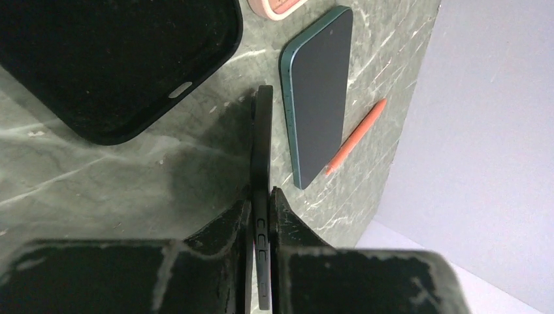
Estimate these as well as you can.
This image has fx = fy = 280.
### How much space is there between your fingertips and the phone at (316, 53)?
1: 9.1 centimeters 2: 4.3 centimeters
1: 9.1 centimeters

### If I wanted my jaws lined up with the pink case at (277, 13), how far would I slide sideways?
0.6 centimeters to the right

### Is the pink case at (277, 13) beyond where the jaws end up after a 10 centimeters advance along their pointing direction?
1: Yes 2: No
2: No

